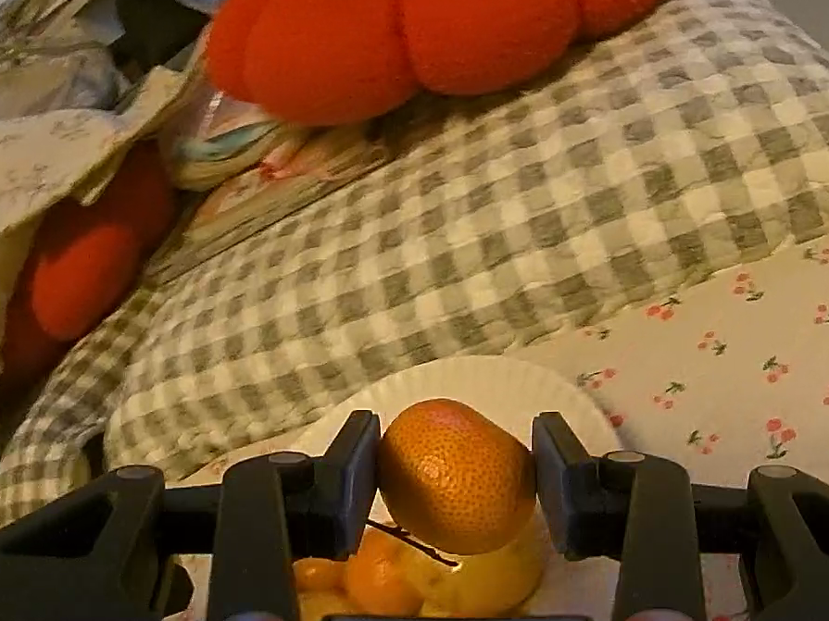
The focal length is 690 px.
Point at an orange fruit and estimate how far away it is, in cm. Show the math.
Pixel: (458, 481)
Edge pixels: (386, 433), (522, 526)
Apparent size = √((522 − 386)² + (526 − 433)²) = 165 px
True size ≈ 3.3 cm
Distance from the camera = focal length × true size / apparent size = 690 × 3.3 / 165 = 13.8 cm
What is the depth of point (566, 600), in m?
0.22
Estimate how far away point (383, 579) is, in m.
0.25
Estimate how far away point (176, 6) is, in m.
1.01
